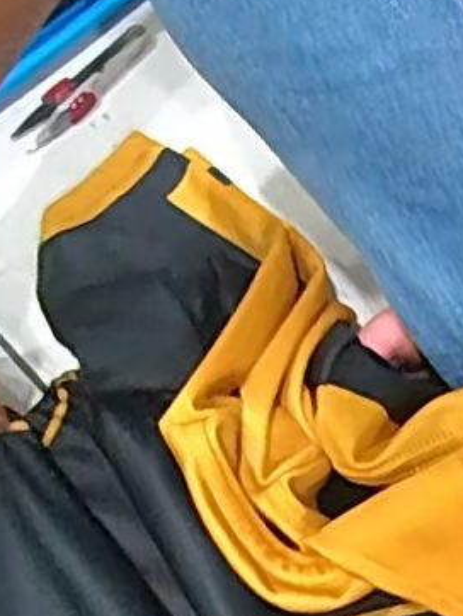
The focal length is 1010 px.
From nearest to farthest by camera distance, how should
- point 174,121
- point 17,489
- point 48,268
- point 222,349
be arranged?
point 222,349 < point 17,489 < point 48,268 < point 174,121

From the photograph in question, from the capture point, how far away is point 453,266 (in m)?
0.35

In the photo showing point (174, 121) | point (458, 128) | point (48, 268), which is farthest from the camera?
point (174, 121)

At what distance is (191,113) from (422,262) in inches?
9.12

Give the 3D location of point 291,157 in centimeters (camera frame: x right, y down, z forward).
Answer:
(2.2, -5.6, 37.1)

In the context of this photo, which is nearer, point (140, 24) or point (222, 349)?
point (222, 349)

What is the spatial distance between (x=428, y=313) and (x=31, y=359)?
213 mm

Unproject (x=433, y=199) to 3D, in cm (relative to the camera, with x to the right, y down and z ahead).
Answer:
(7.0, -3.7, 34.1)

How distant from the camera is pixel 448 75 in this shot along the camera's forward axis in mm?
317

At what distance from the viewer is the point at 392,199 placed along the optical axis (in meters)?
0.35

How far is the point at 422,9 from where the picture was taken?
0.32 meters

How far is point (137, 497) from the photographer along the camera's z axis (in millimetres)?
440

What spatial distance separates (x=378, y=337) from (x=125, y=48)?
0.28 m

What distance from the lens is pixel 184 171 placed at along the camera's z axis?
53.0 cm

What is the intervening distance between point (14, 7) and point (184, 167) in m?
0.17

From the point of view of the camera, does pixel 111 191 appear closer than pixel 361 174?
No

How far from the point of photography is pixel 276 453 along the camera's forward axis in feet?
1.26

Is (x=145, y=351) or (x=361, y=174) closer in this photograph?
(x=361, y=174)

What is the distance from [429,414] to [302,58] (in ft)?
0.43

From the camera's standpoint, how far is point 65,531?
43.8cm

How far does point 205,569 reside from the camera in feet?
1.38

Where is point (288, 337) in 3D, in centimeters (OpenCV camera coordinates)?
(2.3, 1.2, 41.0)

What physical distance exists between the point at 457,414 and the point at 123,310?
154 millimetres
